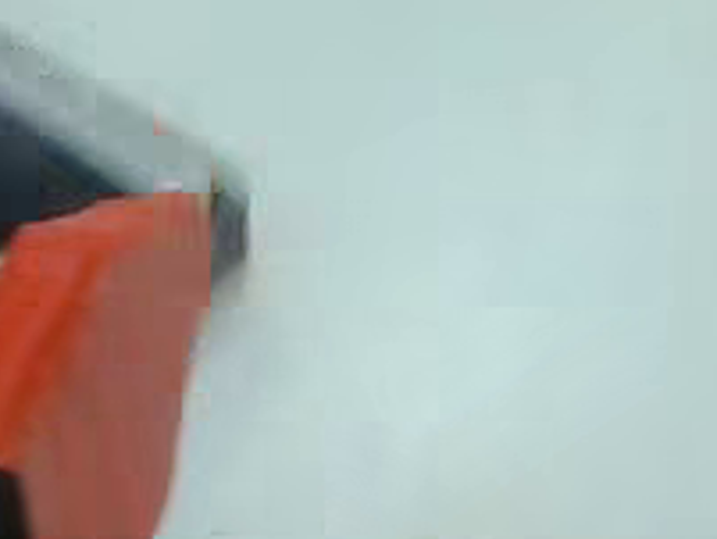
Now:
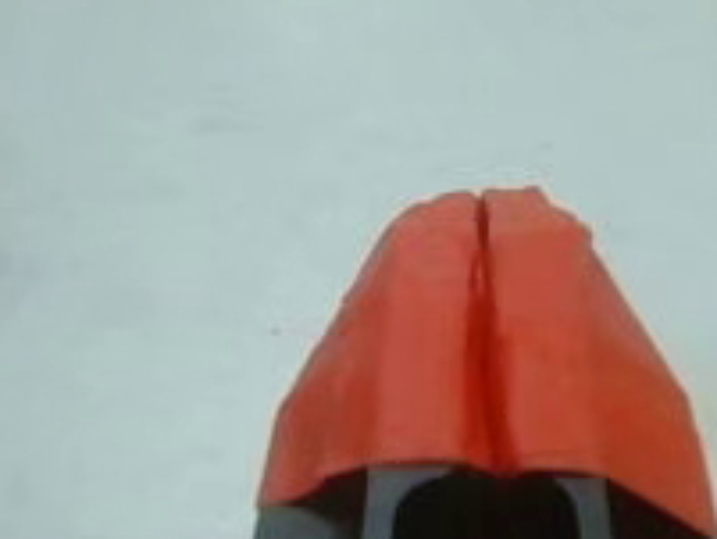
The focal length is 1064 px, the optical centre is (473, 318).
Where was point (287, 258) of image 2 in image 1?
[513, 464]
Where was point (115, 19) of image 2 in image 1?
[439, 93]
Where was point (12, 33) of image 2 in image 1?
[341, 79]
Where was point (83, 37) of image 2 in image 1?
[404, 107]
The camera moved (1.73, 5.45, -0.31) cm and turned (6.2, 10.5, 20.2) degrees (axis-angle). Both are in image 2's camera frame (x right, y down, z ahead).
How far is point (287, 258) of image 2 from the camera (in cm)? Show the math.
Same point in image 1: (513, 464)
Lens distortion: small
With the camera's turn undone = (513, 464) rotated by (-6.2, -10.5, -20.2) degrees = (390, 594)
Shift in y = 594 - 258 = 336 px
Pixels from centre = 594 - 318 = 276 px
Depth = (focal length * move down - pixels from centre * move ahead) / shift = (1064 * 5.45 - 276 * (-0.31)) / 336 = (5798.8 - (-85.56)) / 336 = 5884.36 / 336 = 17.5 cm
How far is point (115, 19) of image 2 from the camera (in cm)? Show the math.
Same point in image 1: (439, 93)
Lens distortion: small
With the camera's turn undone = (439, 93) rotated by (-6.2, -10.5, -20.2) degrees = (189, 265)
Shift in y = 265 - 19 = 246 px
Pixels from centre = 265 - 318 = -53 px
Depth = (focal length * move down - pixels from centre * move ahead) / shift = (1064 * 5.45 - (-53) * (-0.31)) / 246 = (5798.8 - 16.43) / 246 = 5782.37 / 246 = 23.5 cm
